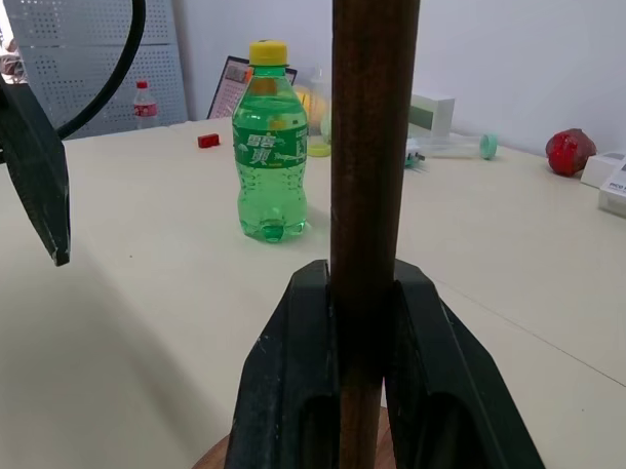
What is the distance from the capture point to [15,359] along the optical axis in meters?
0.239

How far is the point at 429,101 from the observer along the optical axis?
0.639 m

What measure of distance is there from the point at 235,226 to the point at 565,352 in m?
0.290

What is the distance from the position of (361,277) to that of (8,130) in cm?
12.4

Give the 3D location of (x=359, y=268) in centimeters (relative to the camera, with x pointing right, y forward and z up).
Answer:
(0.8, 7.4, -0.6)

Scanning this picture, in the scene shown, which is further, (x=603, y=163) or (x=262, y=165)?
(x=603, y=163)

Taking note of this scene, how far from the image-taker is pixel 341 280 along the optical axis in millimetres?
76

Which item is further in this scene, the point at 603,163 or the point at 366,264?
the point at 603,163

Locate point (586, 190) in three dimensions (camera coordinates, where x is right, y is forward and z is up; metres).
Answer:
(0.337, 0.500, 0.054)

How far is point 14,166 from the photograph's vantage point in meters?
0.128

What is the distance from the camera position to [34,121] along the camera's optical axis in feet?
0.417

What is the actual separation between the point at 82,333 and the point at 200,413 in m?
0.108

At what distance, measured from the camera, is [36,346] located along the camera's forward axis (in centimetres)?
24.9

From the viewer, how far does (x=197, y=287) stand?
309mm

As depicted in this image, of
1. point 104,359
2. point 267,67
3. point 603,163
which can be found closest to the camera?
point 104,359

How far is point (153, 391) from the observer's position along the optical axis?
0.727 ft

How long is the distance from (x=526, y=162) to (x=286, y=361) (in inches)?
24.41

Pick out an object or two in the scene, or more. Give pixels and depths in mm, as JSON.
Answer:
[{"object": "pole", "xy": [372, 144], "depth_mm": 66}]
